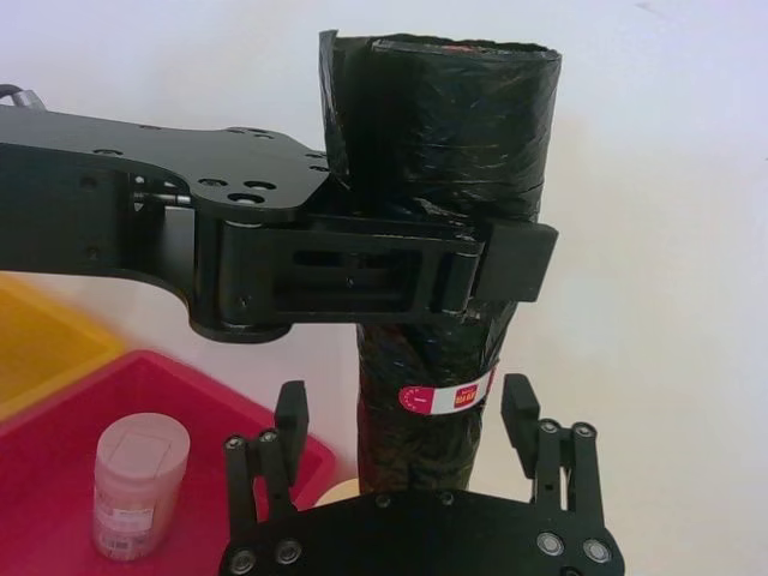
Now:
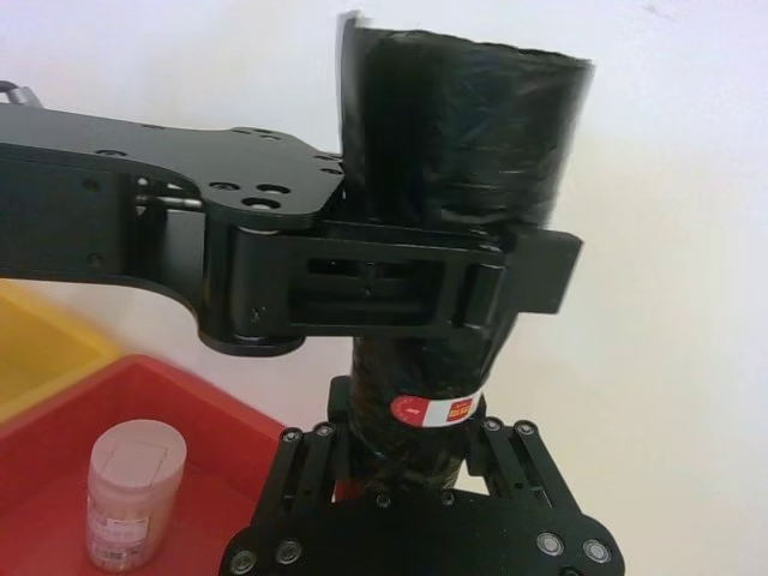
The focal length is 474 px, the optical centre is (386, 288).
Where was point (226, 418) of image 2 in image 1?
[228, 412]
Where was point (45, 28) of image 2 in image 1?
[49, 30]
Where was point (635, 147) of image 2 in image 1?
[627, 144]
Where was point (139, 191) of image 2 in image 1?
[136, 188]
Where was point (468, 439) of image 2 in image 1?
moved
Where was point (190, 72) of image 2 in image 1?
[191, 73]
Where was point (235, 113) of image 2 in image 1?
[235, 112]
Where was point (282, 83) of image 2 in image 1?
[281, 83]
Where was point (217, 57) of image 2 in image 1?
[217, 57]
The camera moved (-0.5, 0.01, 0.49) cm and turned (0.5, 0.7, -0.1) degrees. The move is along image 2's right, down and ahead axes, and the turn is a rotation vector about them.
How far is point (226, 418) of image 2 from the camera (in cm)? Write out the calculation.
Same point in image 1: (228, 412)
Lens distortion: small
Corrected for the turn = (228, 412) rotated by (-0.5, -0.7, 0.1) degrees = (221, 417)
Disparity in x = 221 - 226 = -5 px, too small to triangulate
Estimated depth ~ 33.9 cm
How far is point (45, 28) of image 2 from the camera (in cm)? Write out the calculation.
Same point in image 1: (49, 30)
Lens distortion: small
Corrected for the turn = (49, 30) rotated by (-0.5, -0.7, 0.1) degrees = (42, 33)
Disparity in y = 33 - 28 = 5 px, too small to triangulate
Estimated depth ~ 30.7 cm
